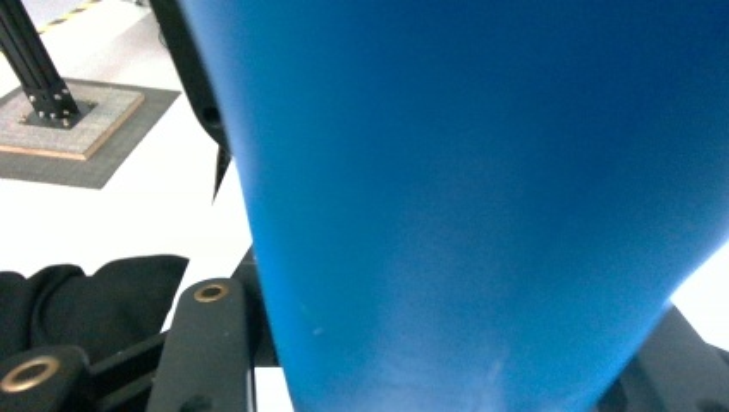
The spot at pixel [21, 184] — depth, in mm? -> 1310mm
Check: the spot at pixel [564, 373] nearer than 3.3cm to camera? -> No
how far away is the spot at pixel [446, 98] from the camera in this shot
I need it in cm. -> 3.7cm
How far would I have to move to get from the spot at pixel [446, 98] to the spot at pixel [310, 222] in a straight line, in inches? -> 0.9in
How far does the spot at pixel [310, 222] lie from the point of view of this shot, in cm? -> 5.0cm
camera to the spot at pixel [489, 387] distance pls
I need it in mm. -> 67mm
